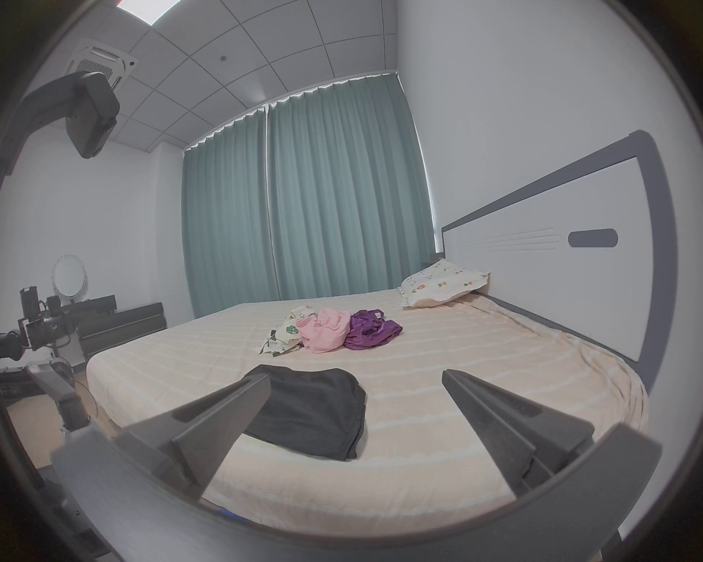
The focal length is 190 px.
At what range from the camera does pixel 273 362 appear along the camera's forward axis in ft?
1.775

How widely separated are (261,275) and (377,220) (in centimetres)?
144.3

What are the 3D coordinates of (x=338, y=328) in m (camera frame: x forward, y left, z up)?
(0.622, 0.040, -0.158)

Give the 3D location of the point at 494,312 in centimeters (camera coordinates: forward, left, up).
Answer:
(64.3, -57.2, -12.3)

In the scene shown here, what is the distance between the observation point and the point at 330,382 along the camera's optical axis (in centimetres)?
37.0

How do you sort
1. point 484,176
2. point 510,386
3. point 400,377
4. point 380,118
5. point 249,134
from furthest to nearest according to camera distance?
1. point 249,134
2. point 380,118
3. point 484,176
4. point 400,377
5. point 510,386

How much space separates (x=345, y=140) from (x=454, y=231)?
1.516 metres

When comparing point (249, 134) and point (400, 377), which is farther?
point (249, 134)

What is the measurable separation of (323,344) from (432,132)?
5.539 ft

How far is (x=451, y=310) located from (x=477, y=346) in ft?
1.176

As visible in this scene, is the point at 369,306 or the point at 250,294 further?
the point at 250,294

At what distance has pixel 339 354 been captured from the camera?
0.557m

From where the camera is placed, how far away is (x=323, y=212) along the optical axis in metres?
1.898

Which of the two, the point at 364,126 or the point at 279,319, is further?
the point at 364,126

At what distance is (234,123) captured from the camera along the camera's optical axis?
189.7 centimetres

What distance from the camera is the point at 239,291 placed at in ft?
7.151

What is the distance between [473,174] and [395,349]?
3.110 feet

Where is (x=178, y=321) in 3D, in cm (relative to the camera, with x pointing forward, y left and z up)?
(207.7, 243.8, -56.9)

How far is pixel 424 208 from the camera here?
1.747m

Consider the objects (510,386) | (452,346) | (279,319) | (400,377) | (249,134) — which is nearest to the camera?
(510,386)

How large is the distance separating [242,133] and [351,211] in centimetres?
190.4

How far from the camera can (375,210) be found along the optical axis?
5.980ft

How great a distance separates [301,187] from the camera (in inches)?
74.53
